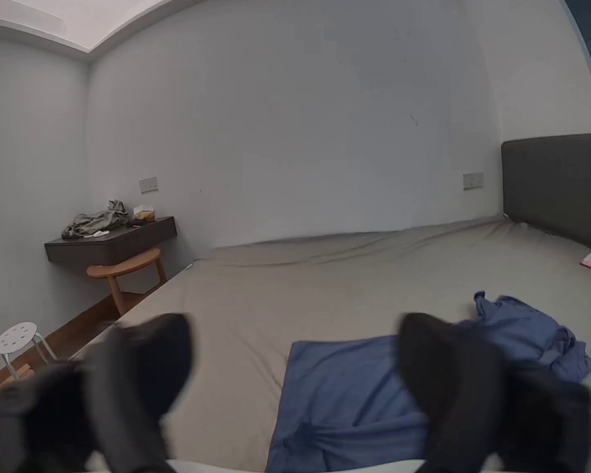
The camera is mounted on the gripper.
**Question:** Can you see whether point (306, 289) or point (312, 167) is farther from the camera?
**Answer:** point (312, 167)

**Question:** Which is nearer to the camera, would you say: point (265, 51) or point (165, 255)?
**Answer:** point (265, 51)

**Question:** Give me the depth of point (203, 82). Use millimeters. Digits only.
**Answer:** 1176

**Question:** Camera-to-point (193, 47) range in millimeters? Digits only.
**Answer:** 1104

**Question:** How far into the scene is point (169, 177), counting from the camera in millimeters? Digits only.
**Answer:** 1375

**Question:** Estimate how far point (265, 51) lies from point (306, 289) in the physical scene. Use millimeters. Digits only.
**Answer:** 1352

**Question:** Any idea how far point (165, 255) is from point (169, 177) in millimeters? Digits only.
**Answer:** 582

